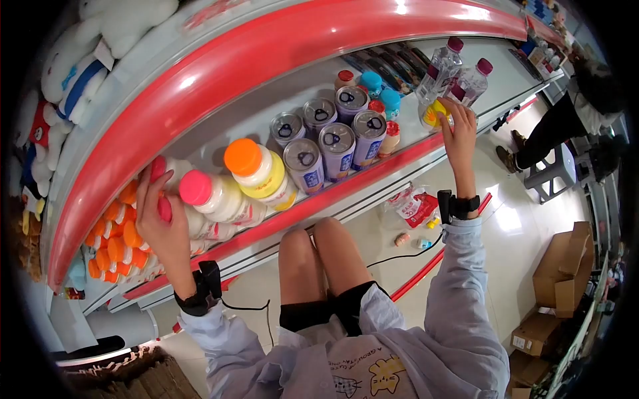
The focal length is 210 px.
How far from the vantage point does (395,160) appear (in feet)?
1.312

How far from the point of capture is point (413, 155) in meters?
0.408

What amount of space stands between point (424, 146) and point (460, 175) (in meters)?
0.121

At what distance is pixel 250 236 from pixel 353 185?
0.226 m

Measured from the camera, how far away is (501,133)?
3.734 ft

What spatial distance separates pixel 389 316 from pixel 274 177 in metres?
0.466

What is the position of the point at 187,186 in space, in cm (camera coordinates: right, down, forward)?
(-14.6, -0.9, 19.0)

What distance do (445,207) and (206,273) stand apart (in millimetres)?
445

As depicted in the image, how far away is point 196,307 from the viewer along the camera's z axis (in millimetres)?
219

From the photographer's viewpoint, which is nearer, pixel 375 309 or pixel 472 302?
pixel 472 302

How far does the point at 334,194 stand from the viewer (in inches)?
15.52

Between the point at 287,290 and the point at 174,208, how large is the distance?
431mm

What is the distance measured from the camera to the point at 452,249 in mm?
329

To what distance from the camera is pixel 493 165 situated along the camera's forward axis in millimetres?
1246

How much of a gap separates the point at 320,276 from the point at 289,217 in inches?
10.80

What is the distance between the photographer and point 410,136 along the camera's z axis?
0.410m

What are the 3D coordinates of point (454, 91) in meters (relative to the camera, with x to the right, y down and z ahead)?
(0.282, -0.220, 0.326)

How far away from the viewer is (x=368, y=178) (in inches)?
15.67

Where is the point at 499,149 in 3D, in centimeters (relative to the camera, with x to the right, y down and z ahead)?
(140.0, -35.7, 112.1)
